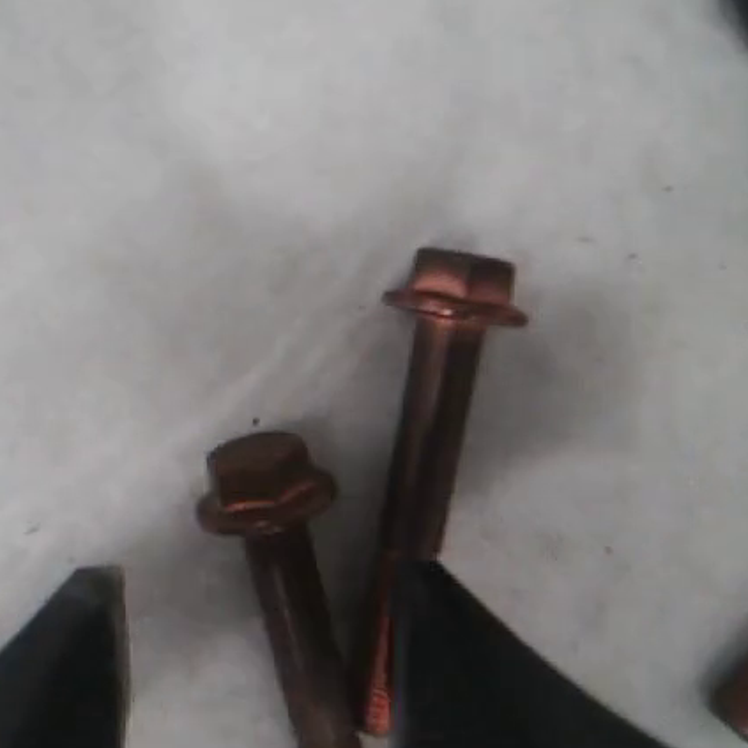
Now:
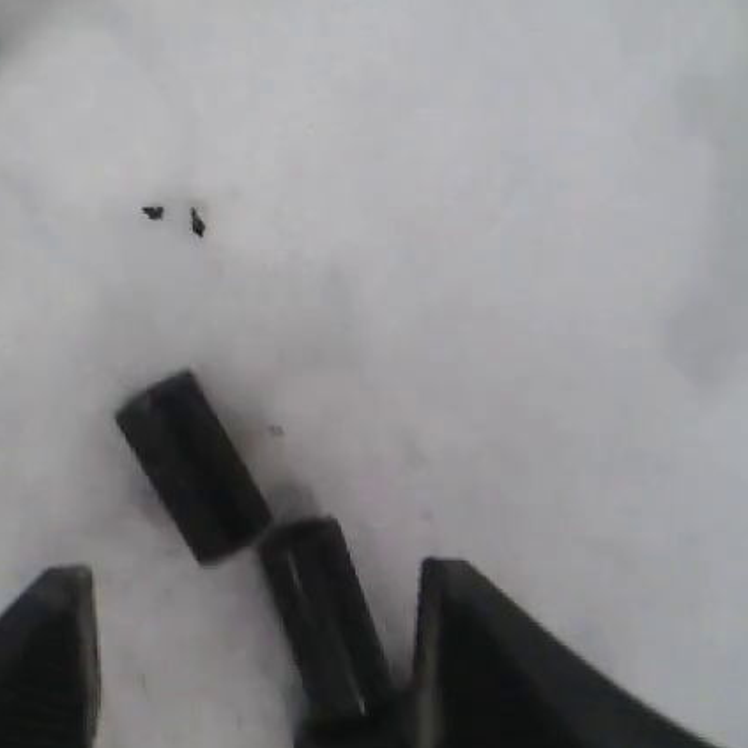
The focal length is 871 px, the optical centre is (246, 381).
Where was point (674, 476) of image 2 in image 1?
out of view
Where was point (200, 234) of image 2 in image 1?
out of view
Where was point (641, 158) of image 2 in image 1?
out of view
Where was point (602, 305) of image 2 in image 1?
out of view
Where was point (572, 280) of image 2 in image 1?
out of view
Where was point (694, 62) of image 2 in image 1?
out of view
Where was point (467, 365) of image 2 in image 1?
out of view
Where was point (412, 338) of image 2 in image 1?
out of view
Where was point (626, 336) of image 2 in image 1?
out of view
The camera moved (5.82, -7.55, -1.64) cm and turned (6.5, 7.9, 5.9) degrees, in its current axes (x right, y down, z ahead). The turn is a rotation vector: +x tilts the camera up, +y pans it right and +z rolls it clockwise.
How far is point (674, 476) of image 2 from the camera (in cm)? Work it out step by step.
Match in image 1: out of view, so can't triangulate
Depth by eye ≈ 22.3 cm
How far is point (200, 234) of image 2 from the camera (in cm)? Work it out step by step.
Match in image 1: out of view, so can't triangulate
Depth by eye ≈ 18.5 cm
